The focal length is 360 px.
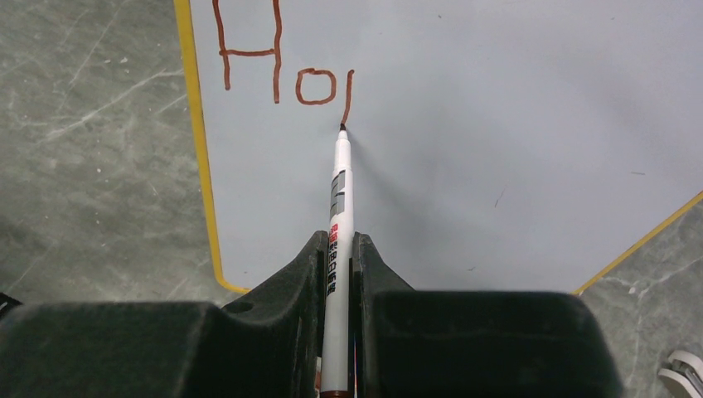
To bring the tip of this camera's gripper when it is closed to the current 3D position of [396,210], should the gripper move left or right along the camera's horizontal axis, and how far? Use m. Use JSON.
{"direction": "right", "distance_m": 0.032}

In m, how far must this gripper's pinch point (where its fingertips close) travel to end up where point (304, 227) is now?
0.11

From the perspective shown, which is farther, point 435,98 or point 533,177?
point 533,177

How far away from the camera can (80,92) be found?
31.2 centimetres

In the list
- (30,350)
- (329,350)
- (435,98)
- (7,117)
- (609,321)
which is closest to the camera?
(30,350)

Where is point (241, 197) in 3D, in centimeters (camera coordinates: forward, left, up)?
(23.1, 7.5, 0.0)

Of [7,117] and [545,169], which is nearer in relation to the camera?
[545,169]

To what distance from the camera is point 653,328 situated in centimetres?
43.2

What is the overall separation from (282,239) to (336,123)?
105 millimetres

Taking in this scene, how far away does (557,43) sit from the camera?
17.2 cm

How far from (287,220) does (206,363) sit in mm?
213

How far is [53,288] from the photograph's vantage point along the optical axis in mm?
293

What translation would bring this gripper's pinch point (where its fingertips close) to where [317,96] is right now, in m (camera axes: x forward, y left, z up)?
(0.035, 0.015, 0.070)

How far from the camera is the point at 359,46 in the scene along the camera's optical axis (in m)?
0.17

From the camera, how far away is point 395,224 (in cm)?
26.1

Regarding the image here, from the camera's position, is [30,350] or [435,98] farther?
[435,98]

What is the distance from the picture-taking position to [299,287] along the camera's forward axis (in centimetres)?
9.1

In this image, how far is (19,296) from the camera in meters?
0.29

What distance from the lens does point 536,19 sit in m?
0.16

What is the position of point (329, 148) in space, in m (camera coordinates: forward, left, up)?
(0.208, 0.017, 0.028)

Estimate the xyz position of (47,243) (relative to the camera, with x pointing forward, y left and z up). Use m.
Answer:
(0.295, 0.258, -0.038)

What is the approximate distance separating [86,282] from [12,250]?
0.199ft

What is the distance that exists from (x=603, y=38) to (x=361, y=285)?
0.569ft

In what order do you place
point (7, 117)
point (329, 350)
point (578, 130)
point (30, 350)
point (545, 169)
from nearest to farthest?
point (30, 350), point (329, 350), point (578, 130), point (545, 169), point (7, 117)

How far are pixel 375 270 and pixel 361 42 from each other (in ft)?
0.37

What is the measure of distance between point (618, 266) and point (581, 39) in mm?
366

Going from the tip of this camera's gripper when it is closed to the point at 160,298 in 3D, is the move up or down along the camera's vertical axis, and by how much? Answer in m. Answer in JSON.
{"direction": "down", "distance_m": 0.069}
